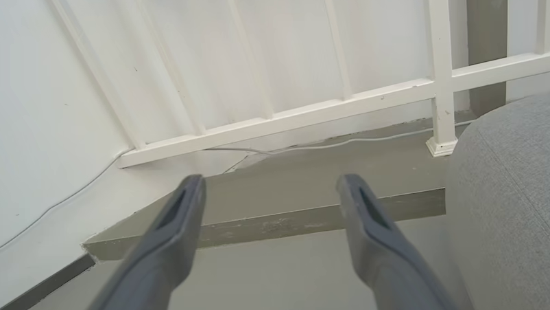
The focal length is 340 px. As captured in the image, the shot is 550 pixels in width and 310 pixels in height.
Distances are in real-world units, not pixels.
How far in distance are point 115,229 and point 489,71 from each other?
3.374 ft

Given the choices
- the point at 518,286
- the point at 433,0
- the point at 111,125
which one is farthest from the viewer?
the point at 111,125

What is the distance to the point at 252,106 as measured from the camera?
107.9cm

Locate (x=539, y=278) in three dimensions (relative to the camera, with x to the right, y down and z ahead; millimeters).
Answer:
(214, 100, 275)

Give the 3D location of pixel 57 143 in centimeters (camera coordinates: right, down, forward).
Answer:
(-56.8, -3.0, 84.8)

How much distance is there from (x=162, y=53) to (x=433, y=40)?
60.1 cm

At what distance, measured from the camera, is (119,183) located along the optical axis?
3.183ft

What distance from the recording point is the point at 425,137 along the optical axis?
0.90m

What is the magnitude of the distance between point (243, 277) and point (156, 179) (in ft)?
1.49

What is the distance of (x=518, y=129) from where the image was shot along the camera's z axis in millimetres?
387

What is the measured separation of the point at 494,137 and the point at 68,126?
3.024 ft

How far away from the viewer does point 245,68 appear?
1.03 m

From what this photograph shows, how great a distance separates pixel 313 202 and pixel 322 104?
234 mm

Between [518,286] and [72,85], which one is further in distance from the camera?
[72,85]

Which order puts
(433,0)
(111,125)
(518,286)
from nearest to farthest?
1. (518,286)
2. (433,0)
3. (111,125)

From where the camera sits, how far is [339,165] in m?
0.91

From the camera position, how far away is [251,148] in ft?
3.60

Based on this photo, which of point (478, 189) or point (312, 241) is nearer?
point (478, 189)

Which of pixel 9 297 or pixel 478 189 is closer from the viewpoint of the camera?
pixel 478 189

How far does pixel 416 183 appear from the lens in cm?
75.0

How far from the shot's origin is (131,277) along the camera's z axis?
71 millimetres

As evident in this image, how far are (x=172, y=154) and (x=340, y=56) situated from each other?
50.6cm

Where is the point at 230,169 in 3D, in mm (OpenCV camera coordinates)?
(-145, 49, 1102)
